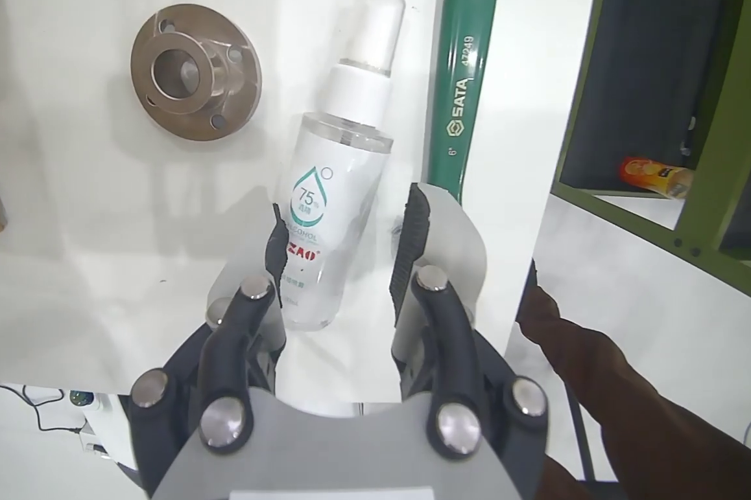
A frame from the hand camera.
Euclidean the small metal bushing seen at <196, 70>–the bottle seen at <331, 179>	7.5 centimetres.
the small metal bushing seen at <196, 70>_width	5.2 centimetres.
